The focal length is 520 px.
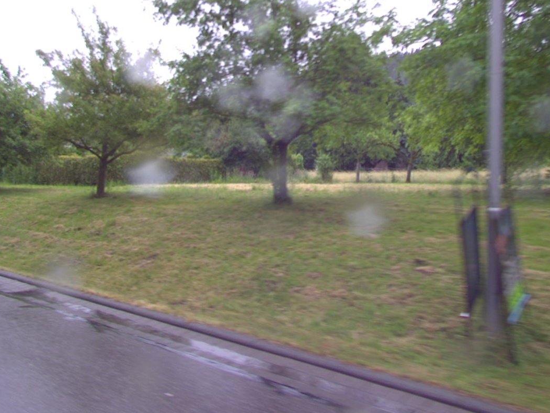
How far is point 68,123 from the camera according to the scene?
14.5 metres

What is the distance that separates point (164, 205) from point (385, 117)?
5785mm

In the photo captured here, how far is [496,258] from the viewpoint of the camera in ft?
21.3

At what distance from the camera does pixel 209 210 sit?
37.1ft

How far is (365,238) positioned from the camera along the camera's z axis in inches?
307

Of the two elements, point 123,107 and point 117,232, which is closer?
point 117,232

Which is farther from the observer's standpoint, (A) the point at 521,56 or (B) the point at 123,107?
(B) the point at 123,107

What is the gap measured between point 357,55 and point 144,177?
19.1m

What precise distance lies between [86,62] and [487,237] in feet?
40.0

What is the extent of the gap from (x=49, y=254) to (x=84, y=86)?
597 centimetres

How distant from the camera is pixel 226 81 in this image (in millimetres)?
11662

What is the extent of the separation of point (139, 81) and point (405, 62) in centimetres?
730

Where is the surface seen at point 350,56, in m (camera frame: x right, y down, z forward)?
(1.34, -2.60, 9.13)

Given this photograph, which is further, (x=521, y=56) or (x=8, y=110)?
(x=8, y=110)

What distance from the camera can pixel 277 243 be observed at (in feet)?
27.1

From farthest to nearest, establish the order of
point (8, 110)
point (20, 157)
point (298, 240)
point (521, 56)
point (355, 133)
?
point (20, 157), point (8, 110), point (355, 133), point (521, 56), point (298, 240)

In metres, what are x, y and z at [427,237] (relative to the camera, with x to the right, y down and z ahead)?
(2.19, 0.43, 7.49)

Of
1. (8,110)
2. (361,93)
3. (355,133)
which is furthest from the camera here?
(8,110)

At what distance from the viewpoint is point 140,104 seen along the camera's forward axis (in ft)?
45.4

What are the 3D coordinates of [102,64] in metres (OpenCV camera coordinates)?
(-4.96, -3.97, 14.79)

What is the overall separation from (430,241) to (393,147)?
24.0 meters

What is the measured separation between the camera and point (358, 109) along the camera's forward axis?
9.68 metres

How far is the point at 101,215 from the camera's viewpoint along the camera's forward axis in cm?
1259
